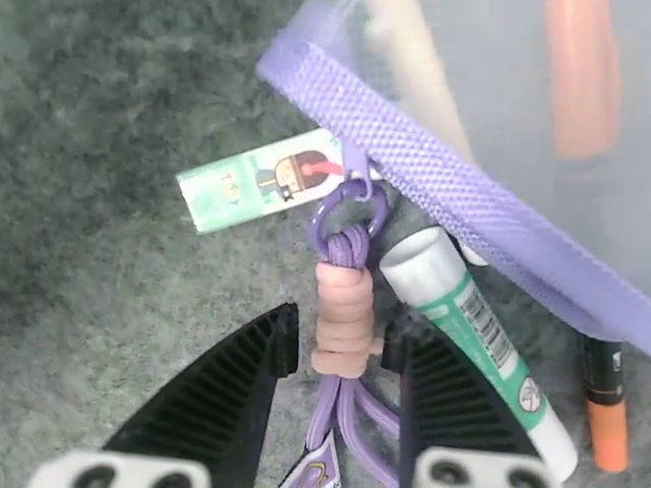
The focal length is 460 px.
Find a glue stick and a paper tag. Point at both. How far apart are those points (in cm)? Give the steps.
Glue stick: pixel (423, 268), depth ≈ 11.6 cm
Paper tag: pixel (288, 173), depth ≈ 11.3 cm
Offset across the image ≈ 4.1 cm
Depth offset = 11.6 - 11.3 = 0.3 cm
Distance = √(offset across the image² + depth offset²) = √(4.1² + 0.3²) = 4.1 cm
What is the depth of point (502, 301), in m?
0.137
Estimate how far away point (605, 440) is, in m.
0.140
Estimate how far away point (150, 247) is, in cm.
13.3
